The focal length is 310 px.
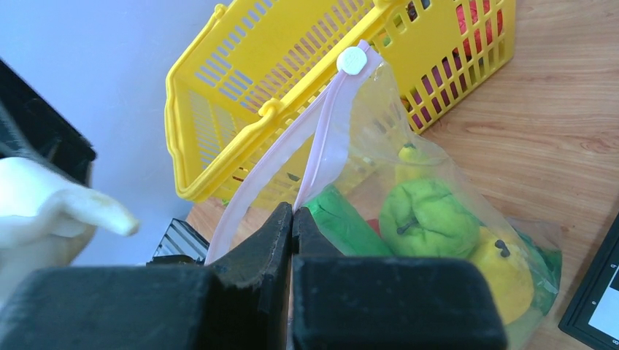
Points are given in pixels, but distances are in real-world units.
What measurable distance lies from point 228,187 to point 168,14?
21.04 inches

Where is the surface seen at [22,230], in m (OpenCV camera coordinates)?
(-0.121, 0.025, 0.132)

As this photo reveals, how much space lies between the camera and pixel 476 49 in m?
0.376

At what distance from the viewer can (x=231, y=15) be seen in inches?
20.24

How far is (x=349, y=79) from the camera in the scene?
165mm

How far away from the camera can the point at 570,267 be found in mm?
309

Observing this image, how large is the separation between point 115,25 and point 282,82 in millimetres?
362

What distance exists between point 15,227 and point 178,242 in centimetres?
66.8

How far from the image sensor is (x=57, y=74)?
58.9cm

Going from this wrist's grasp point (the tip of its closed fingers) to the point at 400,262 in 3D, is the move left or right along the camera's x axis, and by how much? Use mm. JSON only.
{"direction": "right", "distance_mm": 16}

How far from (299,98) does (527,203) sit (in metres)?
0.282

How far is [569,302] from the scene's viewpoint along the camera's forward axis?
0.299 m

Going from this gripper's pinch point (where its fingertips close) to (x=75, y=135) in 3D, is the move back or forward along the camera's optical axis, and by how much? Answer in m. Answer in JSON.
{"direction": "forward", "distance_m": 0.060}

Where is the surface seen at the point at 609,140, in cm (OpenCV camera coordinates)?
(32.2, -3.5, 32.9)

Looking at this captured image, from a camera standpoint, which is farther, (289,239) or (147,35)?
(147,35)

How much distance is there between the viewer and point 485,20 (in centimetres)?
34.8

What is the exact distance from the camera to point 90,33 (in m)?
0.607

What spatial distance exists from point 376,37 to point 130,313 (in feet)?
1.047

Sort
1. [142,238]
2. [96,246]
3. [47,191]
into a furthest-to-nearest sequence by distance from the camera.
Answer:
[142,238]
[96,246]
[47,191]

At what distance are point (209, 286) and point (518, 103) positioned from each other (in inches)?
18.64

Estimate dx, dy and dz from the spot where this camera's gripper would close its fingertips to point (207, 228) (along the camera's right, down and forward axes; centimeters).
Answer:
(-21.9, 10.9, 56.5)

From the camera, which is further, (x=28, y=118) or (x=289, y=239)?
(x=28, y=118)

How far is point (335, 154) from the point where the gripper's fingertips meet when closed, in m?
0.034

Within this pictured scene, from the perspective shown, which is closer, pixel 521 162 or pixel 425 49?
pixel 425 49

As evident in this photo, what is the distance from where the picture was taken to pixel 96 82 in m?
0.633

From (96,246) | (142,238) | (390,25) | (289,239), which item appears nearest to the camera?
(289,239)

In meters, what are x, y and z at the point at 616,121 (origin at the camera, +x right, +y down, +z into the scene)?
(0.332, -0.055, 0.332)
